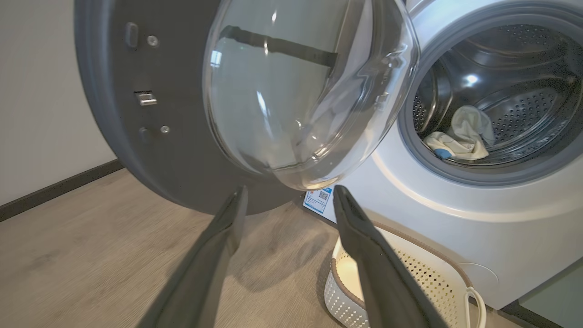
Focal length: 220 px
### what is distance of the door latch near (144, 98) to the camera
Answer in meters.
0.172m

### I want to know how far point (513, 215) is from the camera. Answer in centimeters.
43.4cm

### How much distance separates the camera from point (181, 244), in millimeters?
615mm

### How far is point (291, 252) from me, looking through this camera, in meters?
0.638m

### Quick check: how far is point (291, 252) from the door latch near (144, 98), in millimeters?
574mm

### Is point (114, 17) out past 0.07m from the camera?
yes

